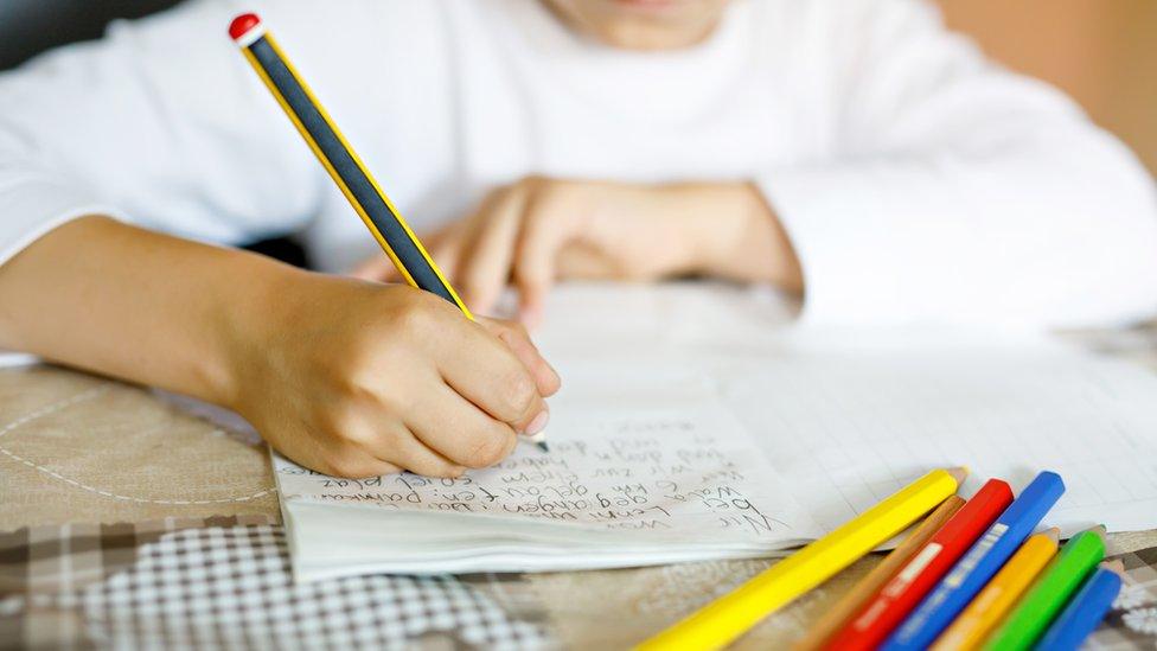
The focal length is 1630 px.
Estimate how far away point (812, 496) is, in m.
0.449
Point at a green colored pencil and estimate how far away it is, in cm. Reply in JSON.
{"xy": [1049, 592], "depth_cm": 38.7}
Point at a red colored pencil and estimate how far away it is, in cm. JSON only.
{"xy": [922, 569], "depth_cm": 38.7}
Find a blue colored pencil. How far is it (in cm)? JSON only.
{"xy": [978, 566], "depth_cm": 39.1}
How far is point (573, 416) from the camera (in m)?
0.496
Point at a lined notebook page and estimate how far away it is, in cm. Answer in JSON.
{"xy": [603, 476], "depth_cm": 45.6}
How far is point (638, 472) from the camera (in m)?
0.459
